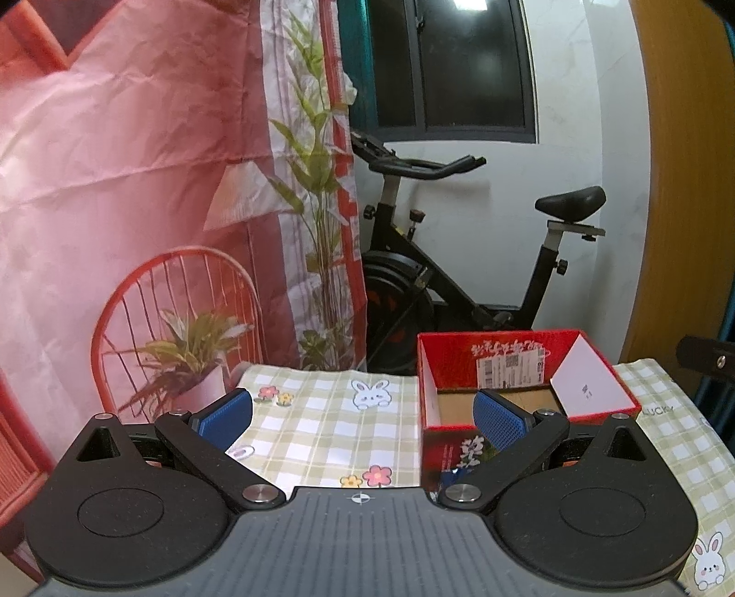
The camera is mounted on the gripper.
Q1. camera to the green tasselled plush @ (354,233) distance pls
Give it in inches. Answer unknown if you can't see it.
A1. unknown

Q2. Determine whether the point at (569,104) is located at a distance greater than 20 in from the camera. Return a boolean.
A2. True

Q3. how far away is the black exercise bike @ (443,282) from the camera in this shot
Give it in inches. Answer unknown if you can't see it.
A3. Roughly 47.5 in.

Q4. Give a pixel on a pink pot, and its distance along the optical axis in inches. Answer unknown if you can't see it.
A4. (200,392), 23.8 in

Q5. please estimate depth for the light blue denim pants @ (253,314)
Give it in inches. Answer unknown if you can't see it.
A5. unknown

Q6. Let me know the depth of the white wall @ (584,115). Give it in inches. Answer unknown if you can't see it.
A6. 37.7 in or so.

